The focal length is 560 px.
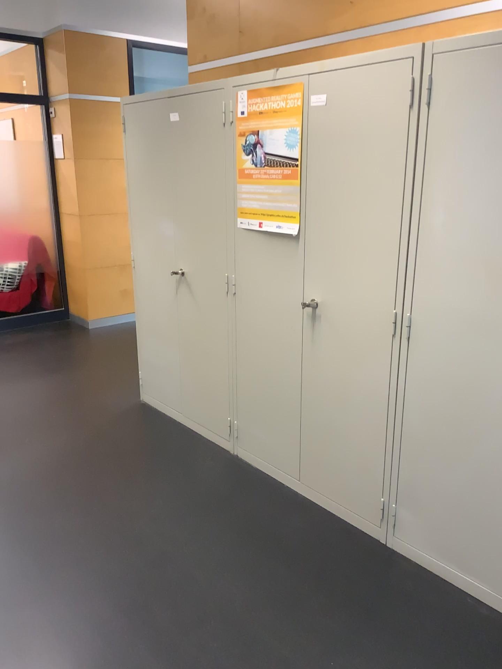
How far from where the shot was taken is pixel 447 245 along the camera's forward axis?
1855mm

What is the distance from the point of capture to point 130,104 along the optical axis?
3.16m

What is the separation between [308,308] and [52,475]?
1.58 metres

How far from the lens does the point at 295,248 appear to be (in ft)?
7.90

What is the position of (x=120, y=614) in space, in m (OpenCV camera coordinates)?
(-0.46, 1.01, 1.96)

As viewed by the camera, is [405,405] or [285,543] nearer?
[405,405]

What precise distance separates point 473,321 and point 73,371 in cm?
325

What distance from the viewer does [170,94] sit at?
2.88 meters

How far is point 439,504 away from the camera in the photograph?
209cm

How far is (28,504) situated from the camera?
8.54ft

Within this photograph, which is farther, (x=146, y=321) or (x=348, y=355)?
(x=146, y=321)

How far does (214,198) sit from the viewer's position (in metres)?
2.77

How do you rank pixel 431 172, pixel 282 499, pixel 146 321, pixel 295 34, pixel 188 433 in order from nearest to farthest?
1. pixel 431 172
2. pixel 282 499
3. pixel 295 34
4. pixel 188 433
5. pixel 146 321

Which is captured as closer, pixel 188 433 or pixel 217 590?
pixel 217 590

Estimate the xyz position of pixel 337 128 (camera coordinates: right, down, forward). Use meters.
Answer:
(0.33, -0.76, 2.11)

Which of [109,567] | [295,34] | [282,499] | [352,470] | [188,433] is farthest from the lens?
[188,433]

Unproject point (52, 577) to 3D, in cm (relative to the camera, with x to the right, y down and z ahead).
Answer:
(-76, 96, 213)

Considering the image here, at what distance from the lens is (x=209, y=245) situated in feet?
9.46

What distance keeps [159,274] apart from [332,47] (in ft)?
5.04

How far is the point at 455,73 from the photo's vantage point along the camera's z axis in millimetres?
1729

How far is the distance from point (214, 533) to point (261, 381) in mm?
743

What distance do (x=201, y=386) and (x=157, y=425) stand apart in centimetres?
42

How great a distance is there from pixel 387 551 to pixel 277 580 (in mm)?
481
